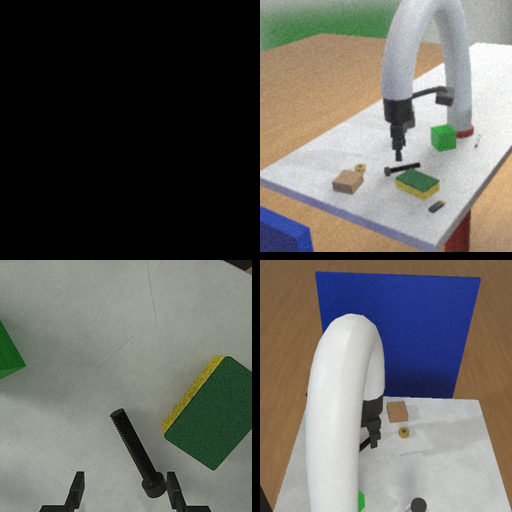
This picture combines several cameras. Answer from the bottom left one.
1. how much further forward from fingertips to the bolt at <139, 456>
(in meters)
0.031 m.
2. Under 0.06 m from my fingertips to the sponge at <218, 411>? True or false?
False.
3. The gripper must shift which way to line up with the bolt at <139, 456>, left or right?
Right.
